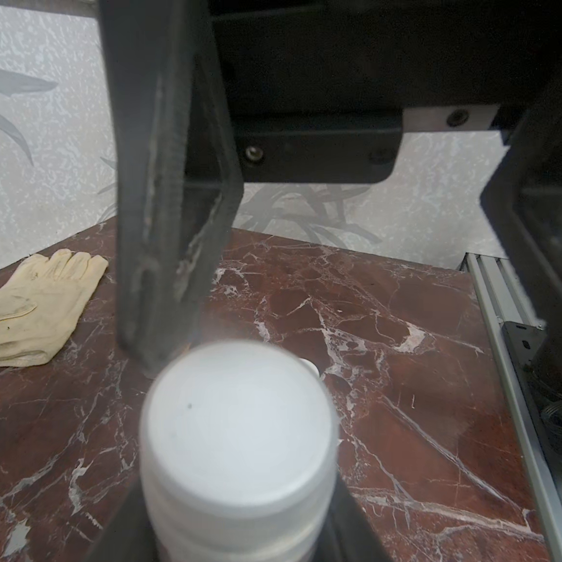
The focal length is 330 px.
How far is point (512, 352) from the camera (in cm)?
37.6
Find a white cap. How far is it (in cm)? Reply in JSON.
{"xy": [240, 432], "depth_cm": 6.0}
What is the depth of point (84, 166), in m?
0.693
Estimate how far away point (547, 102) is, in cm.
7.3
